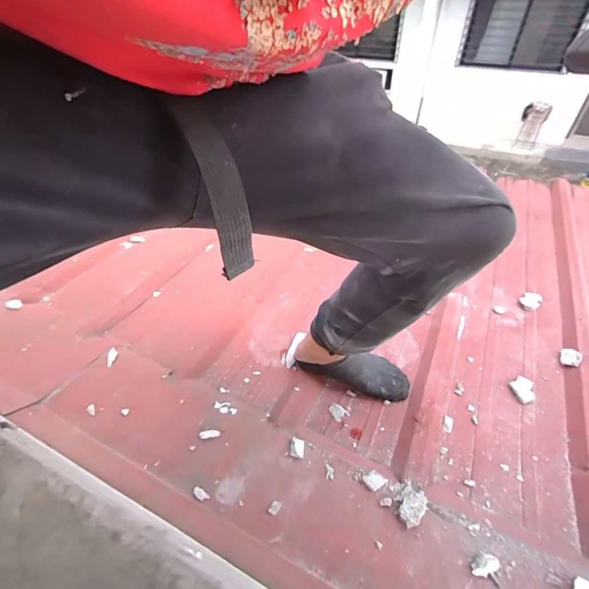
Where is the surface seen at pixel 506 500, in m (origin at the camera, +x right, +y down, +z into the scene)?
(0.356, 0.344, 0.576)

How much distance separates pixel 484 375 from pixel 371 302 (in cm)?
41.7

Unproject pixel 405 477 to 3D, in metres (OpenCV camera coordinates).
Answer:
(0.190, 0.314, 0.589)

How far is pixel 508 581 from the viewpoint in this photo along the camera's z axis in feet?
1.566

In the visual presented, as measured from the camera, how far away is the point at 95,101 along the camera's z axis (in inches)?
6.90

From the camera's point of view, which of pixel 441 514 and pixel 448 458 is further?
pixel 448 458

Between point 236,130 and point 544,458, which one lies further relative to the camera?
point 544,458

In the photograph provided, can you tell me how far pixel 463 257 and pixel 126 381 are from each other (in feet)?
2.246

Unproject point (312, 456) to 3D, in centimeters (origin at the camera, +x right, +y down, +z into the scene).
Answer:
(3.2, 28.5, 60.4)

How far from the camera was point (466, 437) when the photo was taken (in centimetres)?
66.6

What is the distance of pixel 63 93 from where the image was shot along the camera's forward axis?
16.7 centimetres

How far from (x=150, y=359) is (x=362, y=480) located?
52.8cm

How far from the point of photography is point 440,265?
1.372 feet

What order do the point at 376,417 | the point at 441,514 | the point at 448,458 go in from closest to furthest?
1. the point at 441,514
2. the point at 448,458
3. the point at 376,417

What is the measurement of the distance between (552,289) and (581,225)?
1.769ft

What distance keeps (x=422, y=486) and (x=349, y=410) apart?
18.9 cm

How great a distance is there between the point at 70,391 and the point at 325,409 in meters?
0.518

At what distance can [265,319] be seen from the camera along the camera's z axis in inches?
36.22

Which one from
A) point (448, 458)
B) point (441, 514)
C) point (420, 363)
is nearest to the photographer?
point (441, 514)

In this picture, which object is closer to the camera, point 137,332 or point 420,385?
point 420,385

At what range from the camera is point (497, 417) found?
691mm

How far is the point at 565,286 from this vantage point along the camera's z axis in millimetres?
997

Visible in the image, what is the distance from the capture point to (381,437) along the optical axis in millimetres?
665
